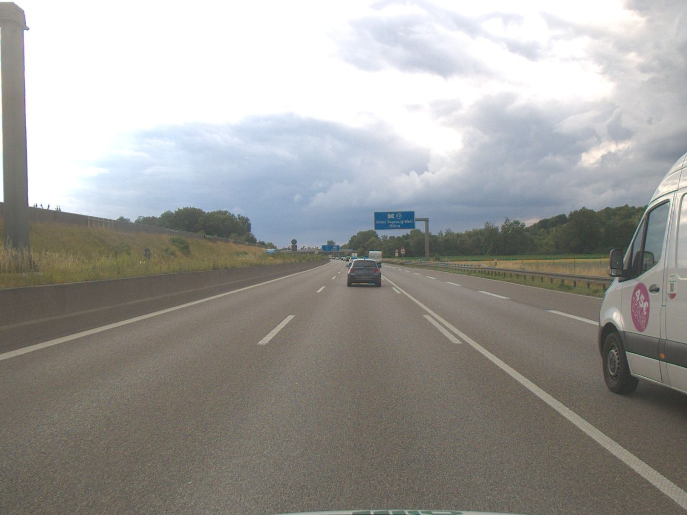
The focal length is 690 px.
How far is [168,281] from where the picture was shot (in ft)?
74.3

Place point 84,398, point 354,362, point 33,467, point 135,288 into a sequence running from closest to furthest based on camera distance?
point 33,467 < point 84,398 < point 354,362 < point 135,288

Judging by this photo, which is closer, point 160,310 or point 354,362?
point 354,362

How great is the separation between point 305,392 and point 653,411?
3686 millimetres

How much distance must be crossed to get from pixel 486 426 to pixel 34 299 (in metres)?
10.1

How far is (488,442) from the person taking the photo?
5.80 meters

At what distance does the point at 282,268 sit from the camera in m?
56.5

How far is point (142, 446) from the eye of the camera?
18.5 feet

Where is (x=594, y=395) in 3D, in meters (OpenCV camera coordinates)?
(2.81, 1.48, 7.68)

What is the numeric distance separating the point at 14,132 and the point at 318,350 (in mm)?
10093

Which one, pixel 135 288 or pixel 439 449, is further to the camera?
pixel 135 288

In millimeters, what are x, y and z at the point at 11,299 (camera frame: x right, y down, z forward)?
(-5843, 700, 12468)

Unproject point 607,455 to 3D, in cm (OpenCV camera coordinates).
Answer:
(207, 149, 538)

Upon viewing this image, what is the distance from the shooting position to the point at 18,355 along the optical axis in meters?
10.8

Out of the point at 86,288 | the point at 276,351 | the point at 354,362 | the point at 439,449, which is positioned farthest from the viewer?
the point at 86,288

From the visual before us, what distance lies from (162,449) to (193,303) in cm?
1738

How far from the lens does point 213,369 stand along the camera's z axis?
374 inches

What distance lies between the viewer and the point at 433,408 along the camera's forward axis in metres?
7.03

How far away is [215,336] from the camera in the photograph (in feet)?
43.9

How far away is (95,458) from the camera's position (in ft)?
17.4

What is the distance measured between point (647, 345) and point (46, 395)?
21.4 ft

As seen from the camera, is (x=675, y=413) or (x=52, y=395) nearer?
(x=675, y=413)

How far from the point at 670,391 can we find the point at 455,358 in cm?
417
